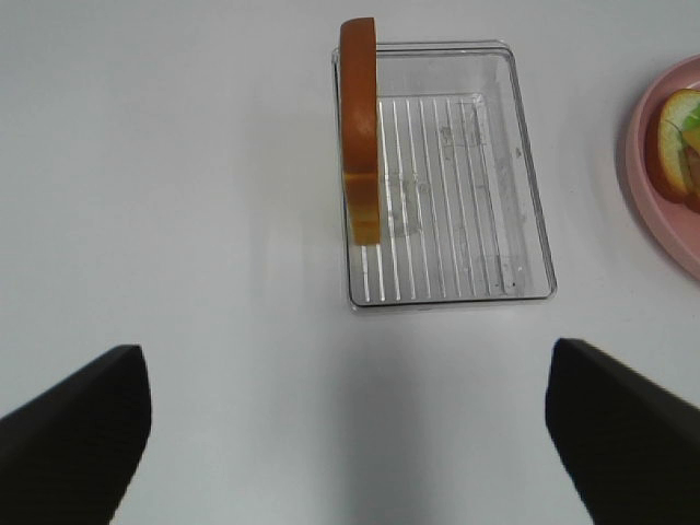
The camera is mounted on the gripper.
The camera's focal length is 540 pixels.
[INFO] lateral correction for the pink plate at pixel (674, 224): right
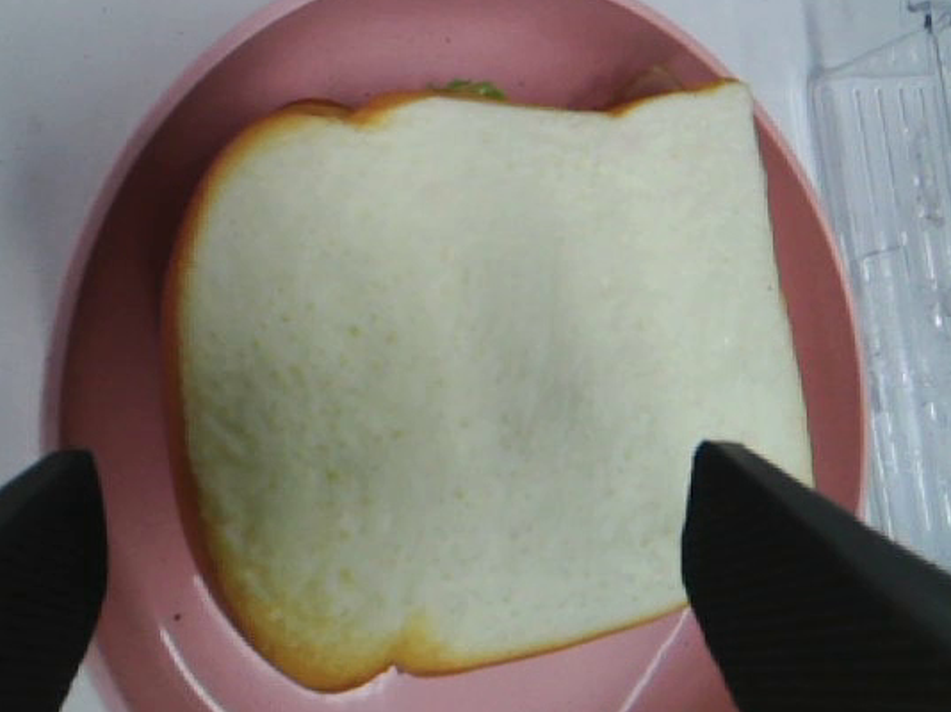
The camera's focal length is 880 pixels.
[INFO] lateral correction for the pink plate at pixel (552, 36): right
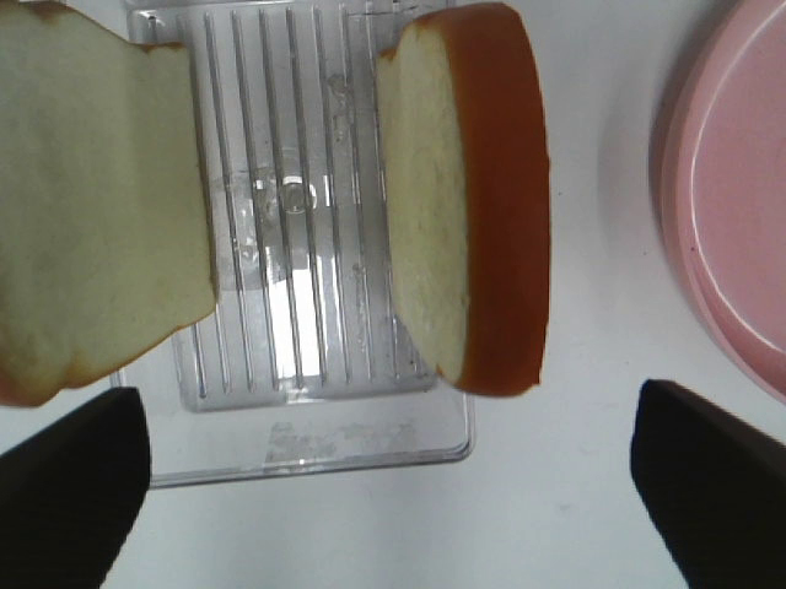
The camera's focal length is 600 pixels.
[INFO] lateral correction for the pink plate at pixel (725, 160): right
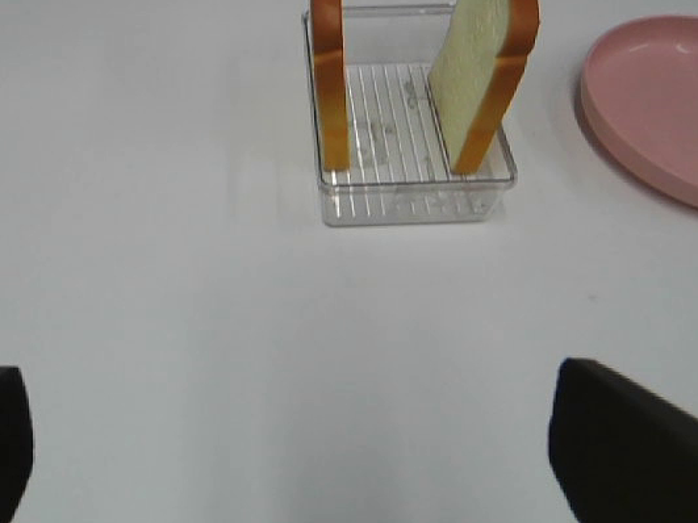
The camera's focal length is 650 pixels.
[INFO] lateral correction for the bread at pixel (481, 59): right
